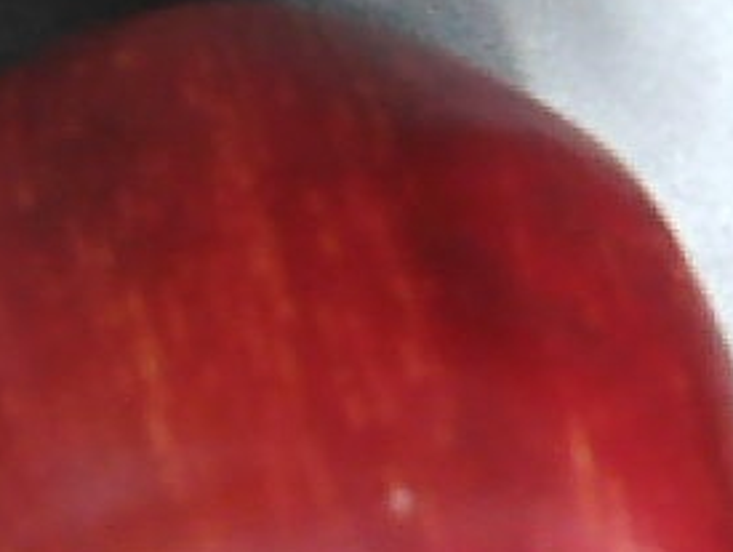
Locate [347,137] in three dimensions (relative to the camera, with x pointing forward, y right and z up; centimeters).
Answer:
(8.5, -0.1, 0.9)

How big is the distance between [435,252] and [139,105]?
0.02m

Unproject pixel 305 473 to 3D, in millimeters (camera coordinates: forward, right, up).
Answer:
(72, -3, -11)

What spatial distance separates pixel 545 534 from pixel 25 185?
0.04m

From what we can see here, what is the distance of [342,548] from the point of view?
2.80 inches

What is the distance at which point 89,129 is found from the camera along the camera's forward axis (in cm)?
8.7

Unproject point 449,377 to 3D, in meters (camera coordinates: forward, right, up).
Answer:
(0.075, 0.005, -0.006)

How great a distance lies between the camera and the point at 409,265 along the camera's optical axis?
79 millimetres

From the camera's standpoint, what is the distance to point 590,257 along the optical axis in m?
0.08

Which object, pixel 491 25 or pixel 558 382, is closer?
pixel 558 382

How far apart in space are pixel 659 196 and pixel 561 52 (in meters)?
0.02

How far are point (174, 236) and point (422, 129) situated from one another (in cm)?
1.9

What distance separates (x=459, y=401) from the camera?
0.07m

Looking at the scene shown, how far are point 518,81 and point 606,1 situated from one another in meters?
0.01

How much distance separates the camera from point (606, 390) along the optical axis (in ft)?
0.26

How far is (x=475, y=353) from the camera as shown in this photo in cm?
7.6

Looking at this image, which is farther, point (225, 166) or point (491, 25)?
point (491, 25)

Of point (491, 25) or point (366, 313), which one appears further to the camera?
point (491, 25)

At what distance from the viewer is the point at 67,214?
8.1cm

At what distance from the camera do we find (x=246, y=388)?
0.07 m

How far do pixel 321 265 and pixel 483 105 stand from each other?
0.02 meters
